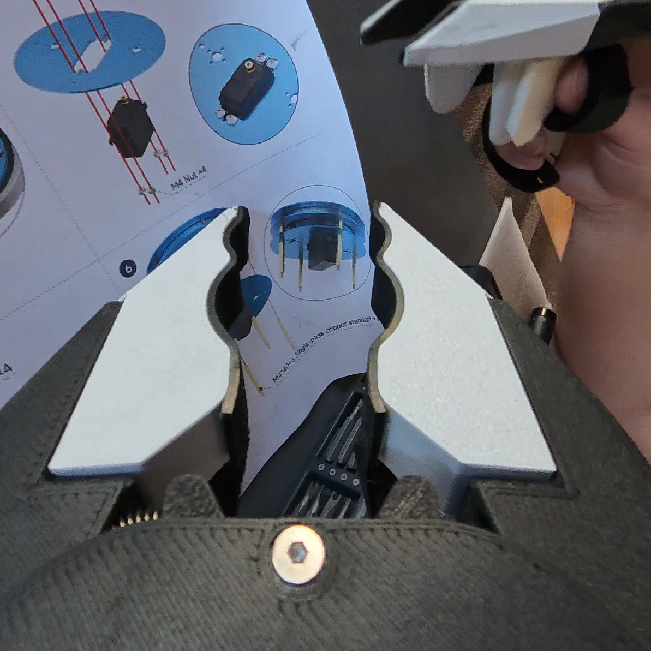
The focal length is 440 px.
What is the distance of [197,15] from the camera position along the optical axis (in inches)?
4.90

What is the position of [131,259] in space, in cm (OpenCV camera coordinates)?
(-5.5, -2.1, 12.2)

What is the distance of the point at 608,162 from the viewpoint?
213mm

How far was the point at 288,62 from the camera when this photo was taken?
0.15 m

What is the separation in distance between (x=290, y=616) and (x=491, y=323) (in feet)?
0.20

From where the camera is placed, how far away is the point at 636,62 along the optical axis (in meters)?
0.18

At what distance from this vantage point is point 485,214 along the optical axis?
0.957ft

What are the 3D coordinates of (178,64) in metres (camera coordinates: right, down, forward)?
(-0.046, -0.082, 0.122)

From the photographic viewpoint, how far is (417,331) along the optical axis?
0.287 feet

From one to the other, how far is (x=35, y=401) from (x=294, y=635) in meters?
0.05

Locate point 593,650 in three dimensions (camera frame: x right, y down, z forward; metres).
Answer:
(0.026, 0.030, 0.051)

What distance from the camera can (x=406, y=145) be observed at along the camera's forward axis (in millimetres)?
222

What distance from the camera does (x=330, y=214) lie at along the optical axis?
179 millimetres

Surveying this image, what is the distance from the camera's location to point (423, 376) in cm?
7.9
